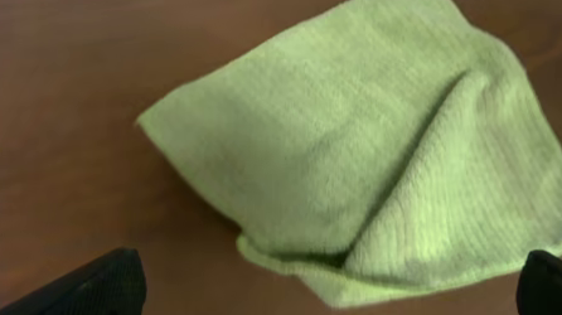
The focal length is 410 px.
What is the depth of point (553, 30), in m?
0.44
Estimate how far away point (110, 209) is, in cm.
24.6
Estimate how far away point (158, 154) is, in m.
0.27
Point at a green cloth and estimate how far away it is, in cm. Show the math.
Location: (363, 141)
Edge pixels: (296, 27), (431, 292)
Size in pixels = √((431 − 296)² + (292 − 27)²) = 297 px
Real size ≈ 22.9 cm
Depth = focal length × real size / size in pixels = 410 × 22.9 / 297 = 31.6 cm
